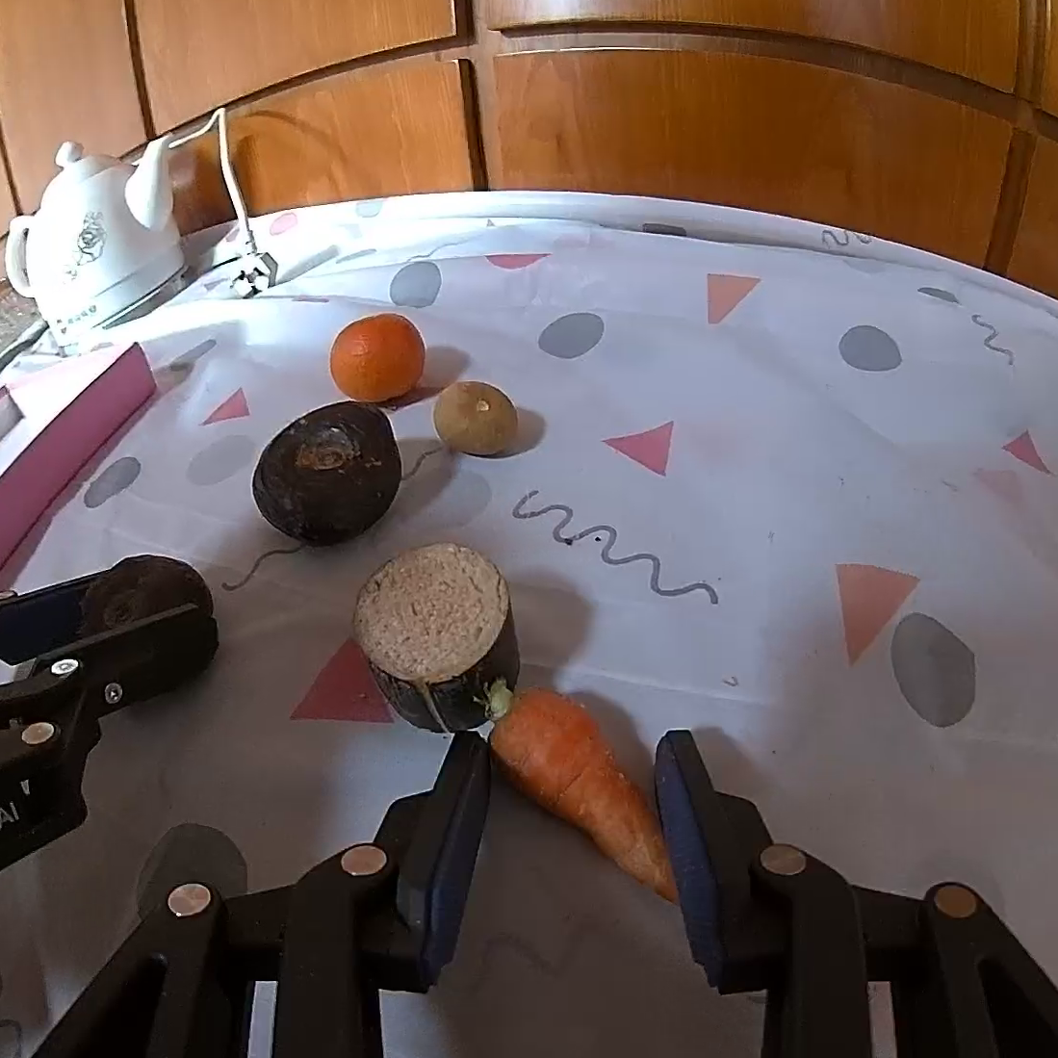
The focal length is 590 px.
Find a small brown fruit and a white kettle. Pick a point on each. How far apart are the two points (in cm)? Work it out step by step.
Small brown fruit: pixel (474, 415), depth ~ 18.8 cm
White kettle: pixel (120, 245), depth ~ 32.1 cm
Difference in the image plane ~ 40.8 cm
Depth difference = 32.1 - 18.8 = 13.3 cm
Straight-line distance = sqrt(difference in the image plane**2 + depth difference**2) = sqrt(40.8**2 + 13.3**2) = 42.9 cm
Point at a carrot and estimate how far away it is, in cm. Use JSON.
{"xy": [554, 750], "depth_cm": 11.4}
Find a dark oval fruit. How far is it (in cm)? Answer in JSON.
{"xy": [329, 477], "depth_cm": 16.3}
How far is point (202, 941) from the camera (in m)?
0.057
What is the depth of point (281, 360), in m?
0.255
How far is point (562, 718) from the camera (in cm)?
11.8
